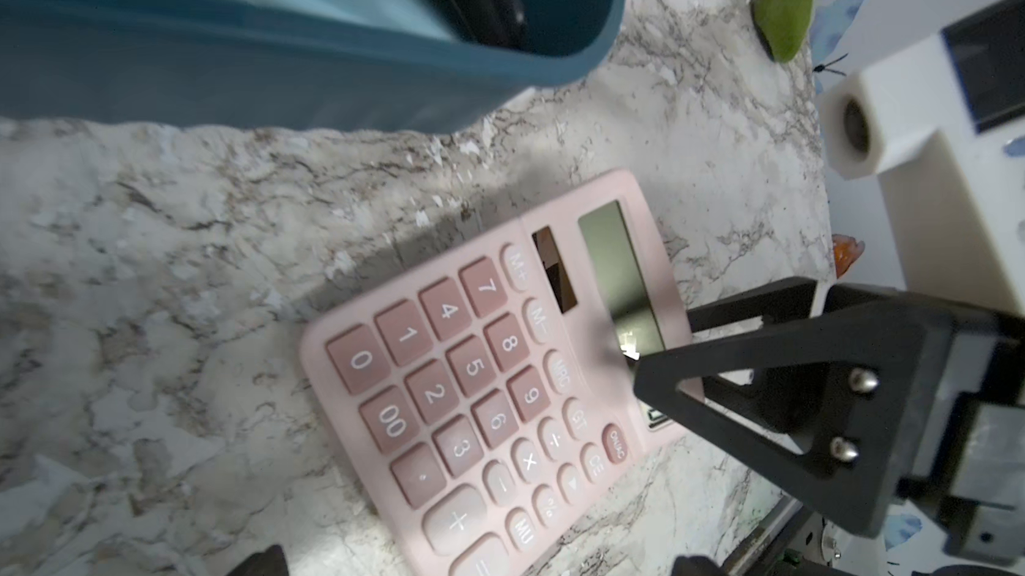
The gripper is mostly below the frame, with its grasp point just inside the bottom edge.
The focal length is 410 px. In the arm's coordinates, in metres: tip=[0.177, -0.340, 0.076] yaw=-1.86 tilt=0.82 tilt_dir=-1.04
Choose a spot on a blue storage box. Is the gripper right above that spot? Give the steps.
Blue storage box: at (27, 41)
Where the gripper would land: (392, 521)
Error right in the image ~ -0.080 m
Error up in the image ~ 0.095 m
Image right, in the arm's axes = (cos(yaw), sin(yaw)) = (cos(-1.86), sin(-1.86)) = (-0.285, -0.958)
Image up, in the arm's axes = (-sin(yaw), cos(yaw)) = (0.958, -0.285)
Move = error right * image right + error up * image up = -0.080 * (-0.285, -0.958) + 0.095 * (0.958, -0.285) = (0.114, 0.050) m
Target = tip + move = (0.177, -0.340) + (0.114, 0.050) = (0.291, -0.290) m
Length of the move = sqrt(0.114**2 + 0.050**2) = 0.124 m
Lined up (within 0.02 m)? 0.124 >= 0.02, so no
